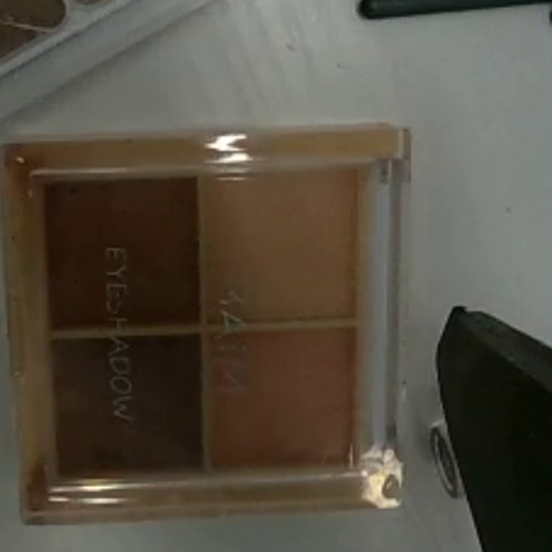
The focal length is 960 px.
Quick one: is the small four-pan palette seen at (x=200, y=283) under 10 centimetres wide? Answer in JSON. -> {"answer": true}
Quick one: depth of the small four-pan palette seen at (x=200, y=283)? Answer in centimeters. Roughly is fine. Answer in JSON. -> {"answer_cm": 16}
